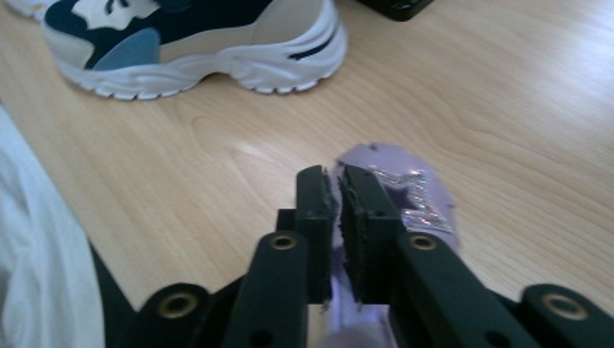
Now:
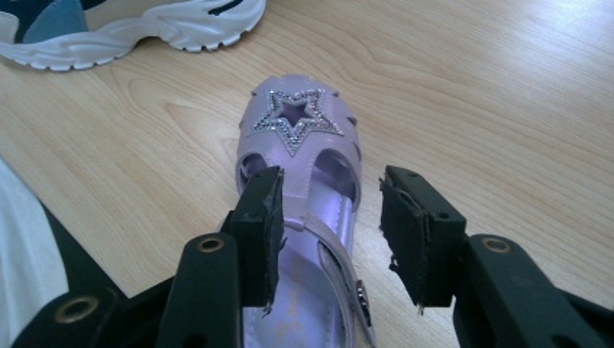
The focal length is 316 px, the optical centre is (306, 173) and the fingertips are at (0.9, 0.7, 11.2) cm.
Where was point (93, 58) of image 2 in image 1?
[159, 90]
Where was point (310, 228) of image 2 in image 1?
out of view
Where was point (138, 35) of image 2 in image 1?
[208, 70]
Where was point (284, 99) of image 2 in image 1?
[385, 180]
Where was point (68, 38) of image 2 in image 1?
[139, 69]
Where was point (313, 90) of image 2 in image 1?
[416, 173]
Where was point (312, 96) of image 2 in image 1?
[414, 179]
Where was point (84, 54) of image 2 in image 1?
[151, 85]
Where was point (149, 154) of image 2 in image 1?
[211, 207]
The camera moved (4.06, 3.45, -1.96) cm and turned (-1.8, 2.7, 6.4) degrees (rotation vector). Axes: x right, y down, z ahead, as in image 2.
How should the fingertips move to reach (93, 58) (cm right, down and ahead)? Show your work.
Match in image 1: (159, 90)
Lens distortion: small
Corrected for the turn = (159, 90) rotated by (1.8, -2.7, -6.4) degrees = (130, 96)
Shift in y = 96 − 58 = 38 px
Pixels from centre = 96 − 173 = -77 px
Depth = (focal length × move down − pixels from centre × move ahead) ÷ shift = (316 × 3.45 − (-77) × (-1.96)) ÷ 38 = (1090.2 − 150.92) ÷ 38 = 939.28 ÷ 38 = 24.7 cm
Right of the camera ≈ -16.8 cm
Down from the camera ≈ -9.1 cm
From the fingertips = (right, down, depth) − fingertips = (-16.8, -9.1, 24.7) − (0.9, 0.7, 11.2) = (-17.7, -9.8, 13.5) cm
Would the fingertips close on that exact spot? no
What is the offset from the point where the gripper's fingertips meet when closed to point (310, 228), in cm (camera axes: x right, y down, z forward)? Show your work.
Match in image 1: out of view, so can't triangulate
Estimated depth ≈ 9.9 cm
Right of the camera = (x − centre x) × depth ÷ focal length = (310 − 306) × 9.9 ÷ 316 = 0.1 cm
Down from the camera = (y − centre y) × depth ÷ focal length = (228 − 173) × 9.9 ÷ 316 = 1.7 cm
From the fingertips = (right, down, depth) − fingertips = (0.1, 1.7, 9.9) − (0.9, 0.7, 11.2) = (-0.8, 1.0, -1.3) cm
Would the fingertips close on that exact spot? yes
